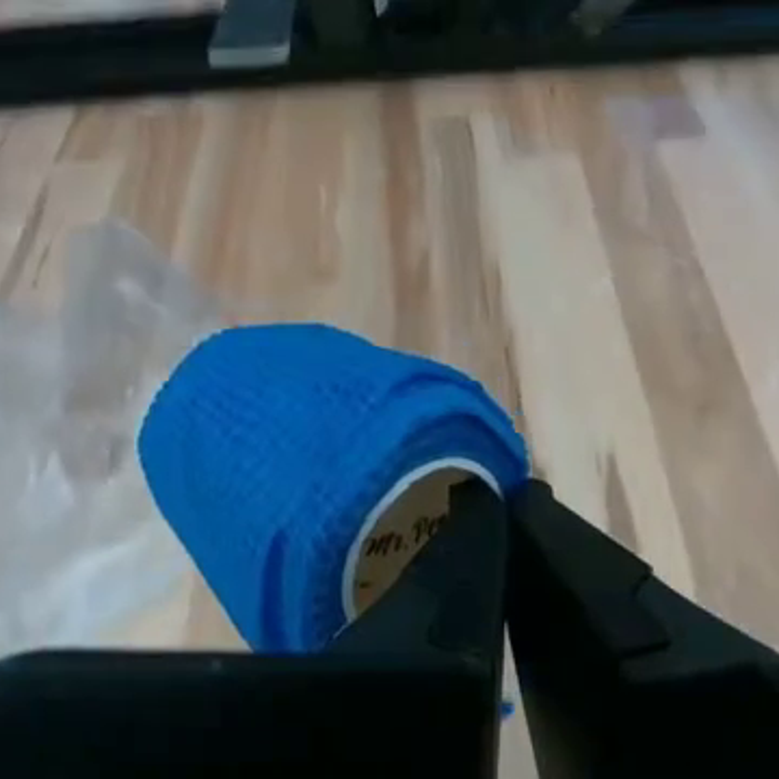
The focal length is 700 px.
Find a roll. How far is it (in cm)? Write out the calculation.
Location: (312, 429)
Edges: (190, 553), (428, 359)
Span in pixels = √((428 - 190)² + (553 - 359)²) = 307 px
Physical span ≈ 4.9 cm
Distance from the camera = focal length · physical span / span in pixels = 700 · 4.9 / 307 = 11.2 cm
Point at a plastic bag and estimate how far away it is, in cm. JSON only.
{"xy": [57, 552], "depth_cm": 27.2}
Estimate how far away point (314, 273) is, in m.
0.35
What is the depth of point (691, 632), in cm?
6.1
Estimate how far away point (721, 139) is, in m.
0.39
